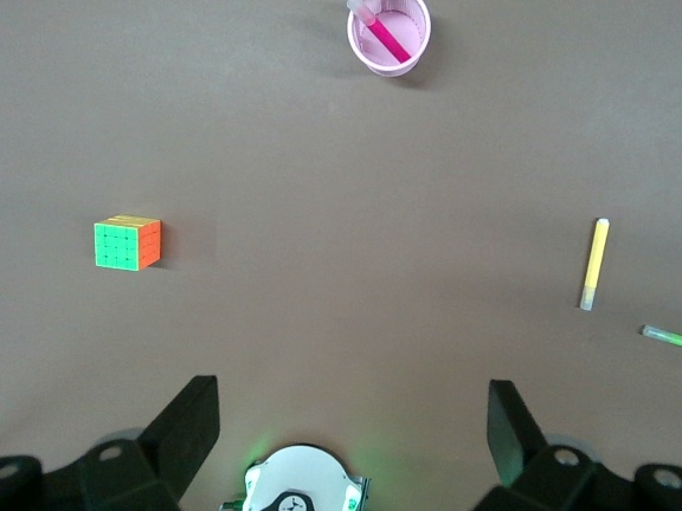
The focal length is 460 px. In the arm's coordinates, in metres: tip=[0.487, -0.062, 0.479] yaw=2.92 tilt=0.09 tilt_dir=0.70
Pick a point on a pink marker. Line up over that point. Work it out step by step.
Pink marker: at (356, 5)
Where the gripper would land: (393, 221)
Offset right in the image ≈ -0.031 m
Offset up in the image ≈ 0.246 m
Image right, in the arm's axes = (cos(yaw), sin(yaw)) = (cos(2.92), sin(2.92)) = (-0.976, 0.220)
Image up, in the arm's axes = (-sin(yaw), cos(yaw)) = (-0.220, -0.976)
Move = offset right × image right + offset up × image up = -0.031 × (-0.976, 0.220) + 0.246 × (-0.220, -0.976) = (-0.024, -0.247) m
New position = tip + move = (0.487, -0.062) + (-0.024, -0.247) = (0.463, -0.309) m
Length of the move = √((-0.024)² + (-0.247)²) = 0.248 m
Lined up before moving (within 0.02 m)? 0.248 ≥ 0.02, so no
